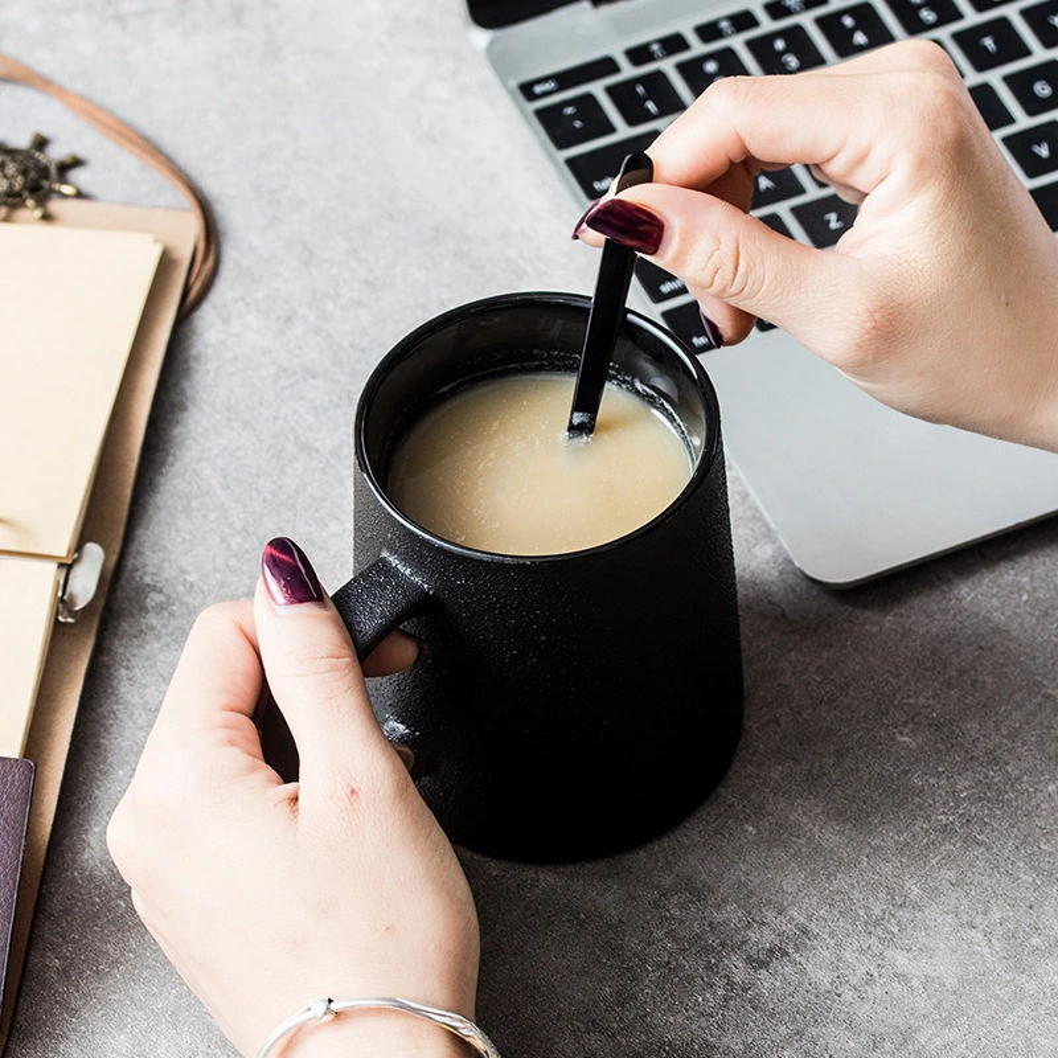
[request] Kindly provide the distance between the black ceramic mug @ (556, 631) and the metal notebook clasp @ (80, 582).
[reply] Around 0.150 metres.
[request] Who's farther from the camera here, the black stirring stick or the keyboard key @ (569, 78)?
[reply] The keyboard key.
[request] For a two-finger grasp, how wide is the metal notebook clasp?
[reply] Around 0.008 metres.
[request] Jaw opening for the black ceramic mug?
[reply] Around 0.099 metres.
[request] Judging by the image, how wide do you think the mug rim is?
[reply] Around 0.076 metres.
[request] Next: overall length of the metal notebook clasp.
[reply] Around 0.021 metres.
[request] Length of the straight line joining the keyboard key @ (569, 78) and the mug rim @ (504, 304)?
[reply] Around 0.175 metres.
